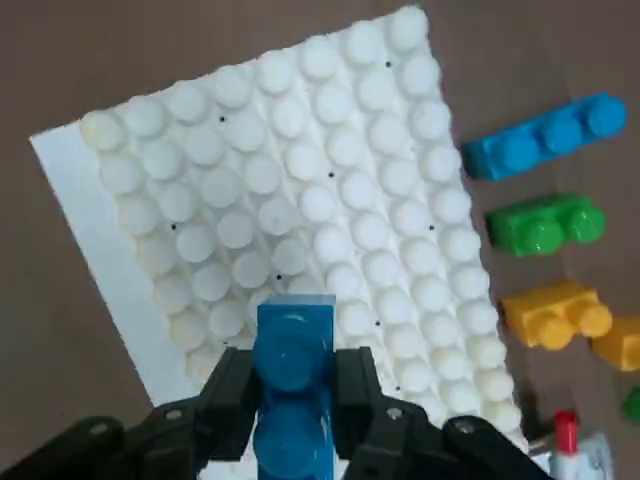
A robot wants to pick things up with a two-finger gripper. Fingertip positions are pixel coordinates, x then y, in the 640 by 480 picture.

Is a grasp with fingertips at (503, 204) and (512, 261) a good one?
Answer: Yes

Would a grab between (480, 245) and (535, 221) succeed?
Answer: No

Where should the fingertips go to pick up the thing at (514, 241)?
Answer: [[541, 186], [552, 255]]

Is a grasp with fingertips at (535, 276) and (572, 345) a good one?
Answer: Yes

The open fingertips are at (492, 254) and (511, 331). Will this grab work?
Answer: No

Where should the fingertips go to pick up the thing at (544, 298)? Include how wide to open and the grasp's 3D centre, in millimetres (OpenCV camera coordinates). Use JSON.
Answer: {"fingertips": [[503, 334], [602, 290]], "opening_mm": 90, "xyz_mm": [191, 57, 320]}

